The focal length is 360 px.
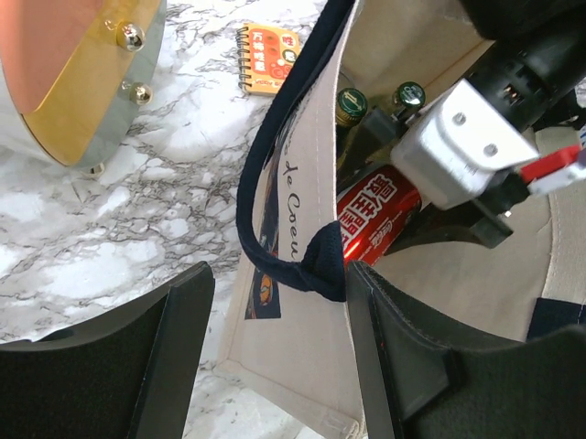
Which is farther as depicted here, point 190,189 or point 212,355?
point 190,189

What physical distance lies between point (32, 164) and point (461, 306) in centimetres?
44.4

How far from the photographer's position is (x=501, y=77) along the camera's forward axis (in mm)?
211

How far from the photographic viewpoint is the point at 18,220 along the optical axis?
1.179ft

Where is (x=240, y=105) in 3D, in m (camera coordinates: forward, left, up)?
(0.460, 0.072, 0.152)

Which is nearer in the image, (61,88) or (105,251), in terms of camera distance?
(61,88)

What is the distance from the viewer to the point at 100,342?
0.068 meters

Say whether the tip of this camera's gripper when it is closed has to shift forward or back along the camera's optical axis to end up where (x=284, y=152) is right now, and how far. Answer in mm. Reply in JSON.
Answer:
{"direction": "forward", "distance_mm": 59}

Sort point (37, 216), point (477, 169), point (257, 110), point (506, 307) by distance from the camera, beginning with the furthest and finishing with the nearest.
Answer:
point (257, 110) → point (37, 216) → point (506, 307) → point (477, 169)

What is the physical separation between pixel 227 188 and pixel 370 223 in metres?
0.206

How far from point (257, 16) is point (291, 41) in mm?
63

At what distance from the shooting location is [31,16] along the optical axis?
19.7 cm

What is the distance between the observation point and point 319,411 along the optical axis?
0.572 feet

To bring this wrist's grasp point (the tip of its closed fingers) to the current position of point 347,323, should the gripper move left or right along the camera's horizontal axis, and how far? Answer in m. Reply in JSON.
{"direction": "right", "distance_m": 0.030}

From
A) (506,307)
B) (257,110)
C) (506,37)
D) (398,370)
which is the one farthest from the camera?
(257,110)

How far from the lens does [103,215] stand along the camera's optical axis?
38.2cm

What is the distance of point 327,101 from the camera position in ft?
0.575

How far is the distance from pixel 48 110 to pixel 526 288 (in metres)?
0.358

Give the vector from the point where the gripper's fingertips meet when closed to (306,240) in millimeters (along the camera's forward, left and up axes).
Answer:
(35, -12, 10)

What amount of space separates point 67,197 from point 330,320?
13.37 inches

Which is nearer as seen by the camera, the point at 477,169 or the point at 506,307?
the point at 477,169

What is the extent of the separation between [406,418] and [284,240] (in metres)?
0.146

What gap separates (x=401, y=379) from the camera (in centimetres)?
7.5

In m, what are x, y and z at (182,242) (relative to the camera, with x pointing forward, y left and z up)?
(0.398, 0.126, -0.021)

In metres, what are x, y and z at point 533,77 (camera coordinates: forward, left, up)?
(0.207, -0.138, 0.086)

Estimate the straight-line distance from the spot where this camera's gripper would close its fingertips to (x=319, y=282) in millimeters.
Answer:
24

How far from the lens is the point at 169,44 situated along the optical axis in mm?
454
